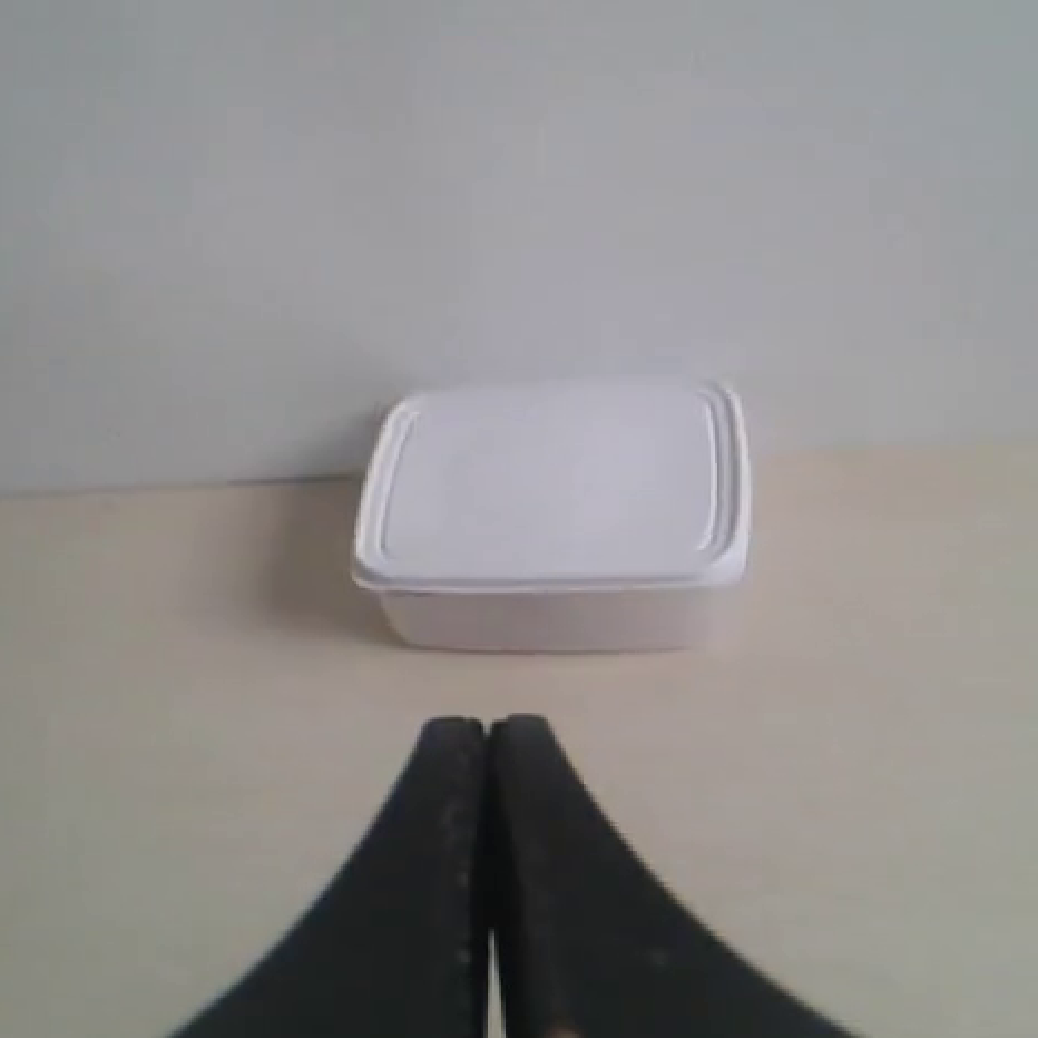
### the white container how wide
a: 35.7 cm
b: 17.4 cm
b: 17.4 cm

